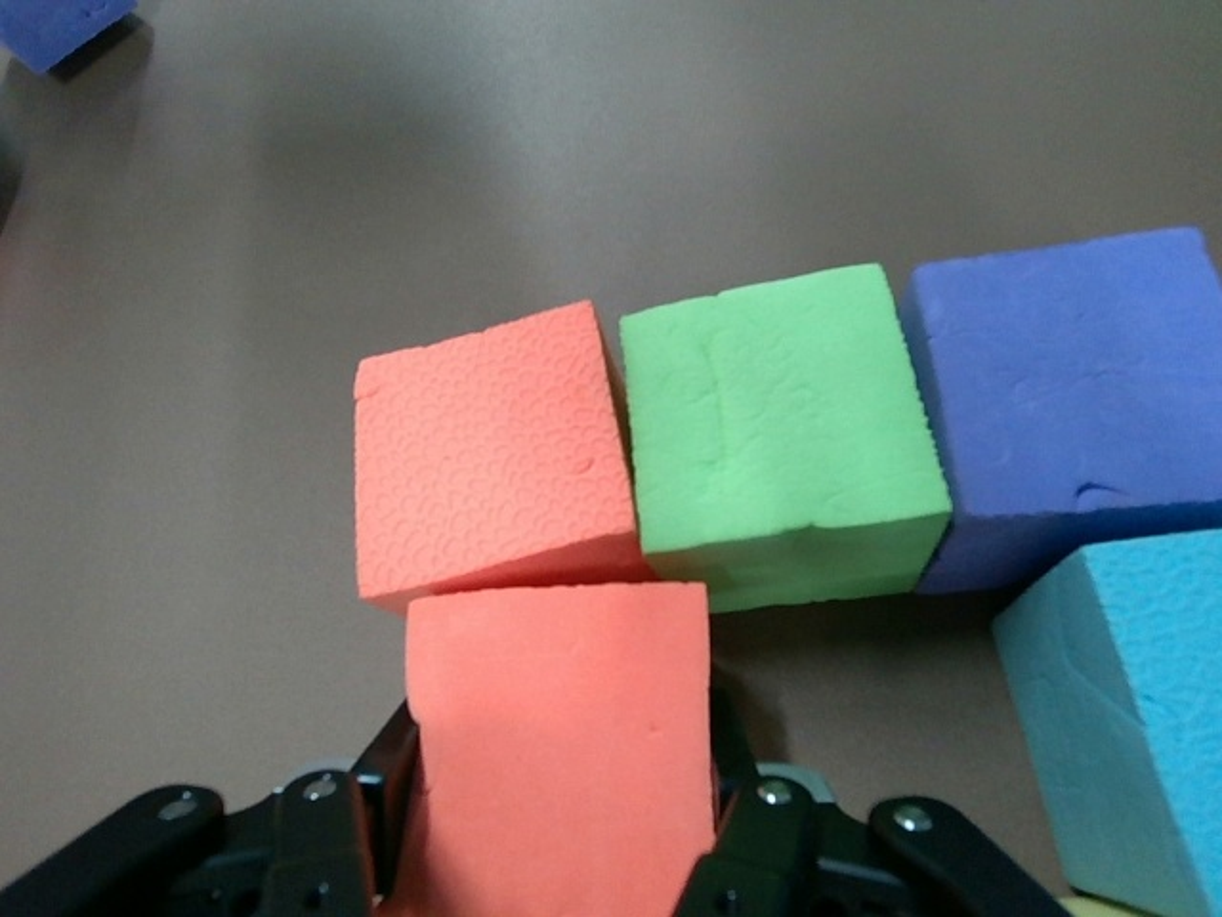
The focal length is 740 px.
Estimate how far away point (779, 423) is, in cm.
15.3
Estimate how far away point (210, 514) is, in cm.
24.1
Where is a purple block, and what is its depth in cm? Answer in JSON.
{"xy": [1066, 362], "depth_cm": 14.8}
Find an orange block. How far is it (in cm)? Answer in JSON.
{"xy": [493, 482], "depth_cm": 15.7}
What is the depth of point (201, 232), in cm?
29.9
